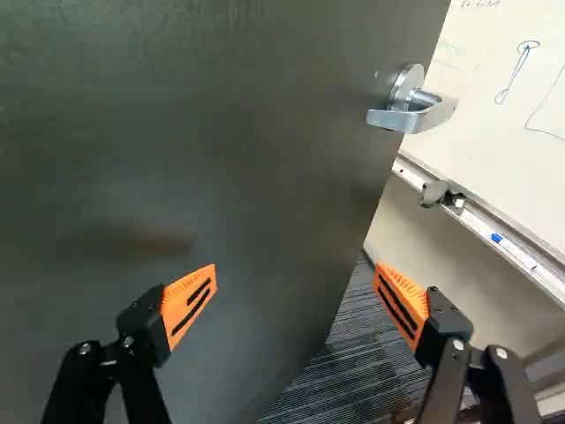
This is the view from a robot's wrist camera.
**Question:** How far off is the spot at (367,115) from whoever took this picture? I need it in mm. Just the number.
**Answer:** 269

**Question:** depth from camera for the spot at (429,235)
I need it in mm. Just the number.
**Answer:** 932

**Question:** Which one is closer up, the spot at (476,48) or the spot at (302,362)?
**Answer:** spot at (476,48)

**Question:** In this picture, how far from the camera is the spot at (456,260)? I need it in mm. Just the number.
**Answer:** 817

**Question:** camera to the spot at (480,230) distance pls
I need it in mm. Just the number.
**Answer:** 575

**Question:** Checking: how far is the spot at (508,382) from my camera right now? I need it in mm. Just the number.
**Answer:** 83

